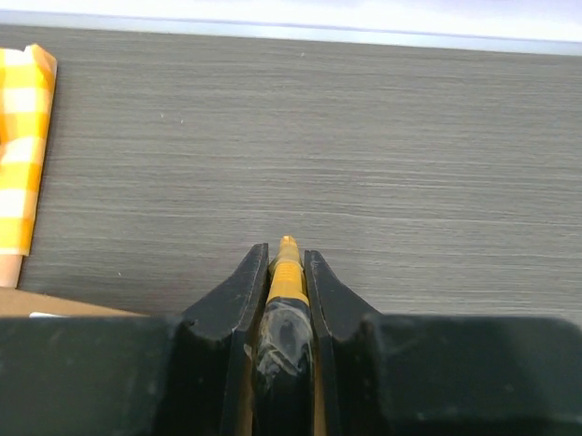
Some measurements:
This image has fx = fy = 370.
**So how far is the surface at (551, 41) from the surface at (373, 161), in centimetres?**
26 centimetres

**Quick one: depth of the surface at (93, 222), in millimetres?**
319 millimetres

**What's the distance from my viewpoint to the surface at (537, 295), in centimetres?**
30 centimetres

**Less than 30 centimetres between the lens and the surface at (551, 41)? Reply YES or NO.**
NO

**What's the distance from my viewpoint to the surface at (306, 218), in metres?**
0.32 metres

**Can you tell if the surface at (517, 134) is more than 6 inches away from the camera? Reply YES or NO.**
YES

